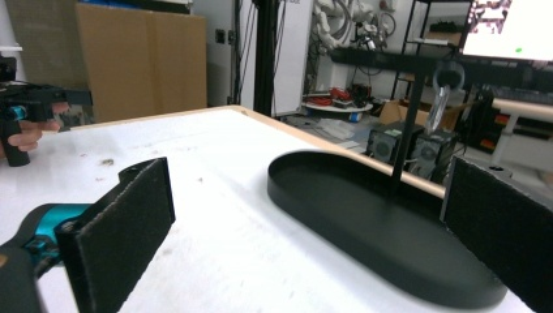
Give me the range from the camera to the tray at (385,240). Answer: ~0.32 m
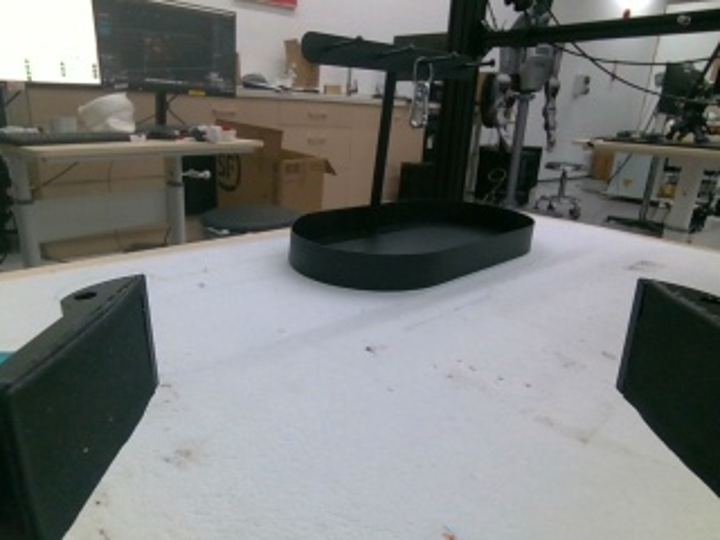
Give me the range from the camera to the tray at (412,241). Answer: ~0.53 m
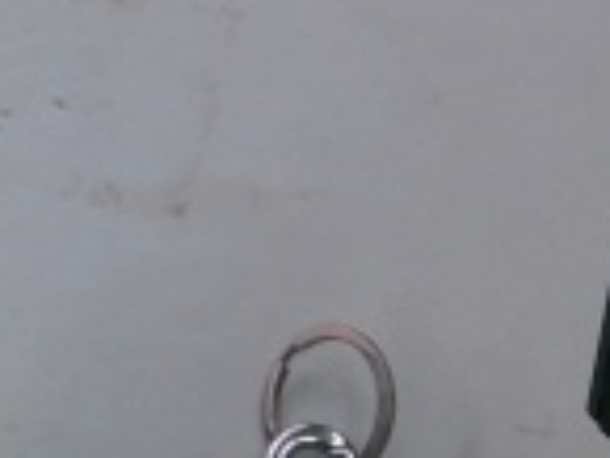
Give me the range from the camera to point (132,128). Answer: ~0.22 m
